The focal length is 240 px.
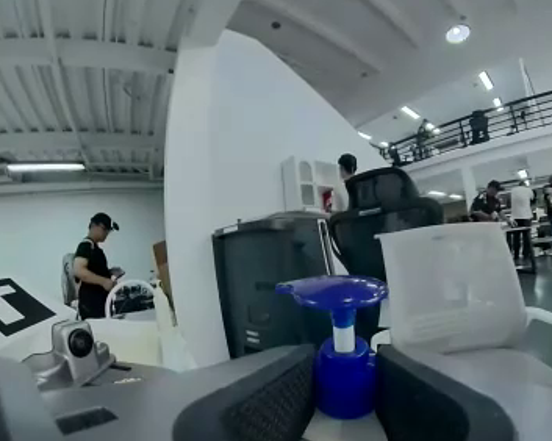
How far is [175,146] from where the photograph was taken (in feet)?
4.574

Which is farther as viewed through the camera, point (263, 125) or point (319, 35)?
point (319, 35)

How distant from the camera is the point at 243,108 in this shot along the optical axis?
2601 millimetres

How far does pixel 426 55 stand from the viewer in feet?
14.710

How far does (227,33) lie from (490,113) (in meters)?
5.747

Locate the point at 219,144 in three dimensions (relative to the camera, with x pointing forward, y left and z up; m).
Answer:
(2.384, 0.575, 0.747)

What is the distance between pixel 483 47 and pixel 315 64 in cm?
421.5

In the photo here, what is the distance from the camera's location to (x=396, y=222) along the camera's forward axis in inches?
31.23

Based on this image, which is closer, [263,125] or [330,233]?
[330,233]

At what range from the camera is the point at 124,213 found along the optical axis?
4031mm

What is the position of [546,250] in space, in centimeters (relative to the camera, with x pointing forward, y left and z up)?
(309.0, -598.9, -64.8)

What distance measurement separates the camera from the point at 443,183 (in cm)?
484.4

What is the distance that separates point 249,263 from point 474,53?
21.646 ft

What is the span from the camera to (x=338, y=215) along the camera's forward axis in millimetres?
1004

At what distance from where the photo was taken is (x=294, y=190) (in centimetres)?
265.3

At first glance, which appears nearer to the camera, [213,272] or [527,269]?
[213,272]

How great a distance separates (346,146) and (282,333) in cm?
306.3

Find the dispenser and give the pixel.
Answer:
[340,379]
